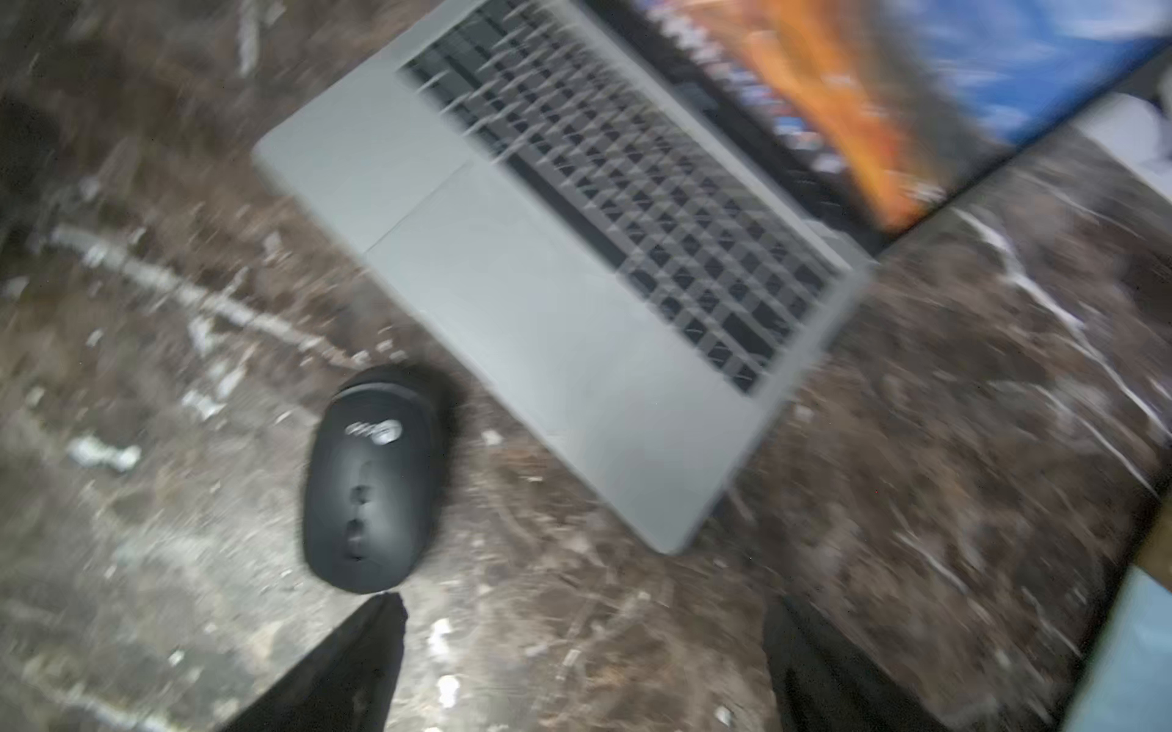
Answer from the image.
> Where is the mouse located with respect to the camera? Answer as x, y, z in mm, with axes x right, y down, z forward.
(-93, 41, 188)
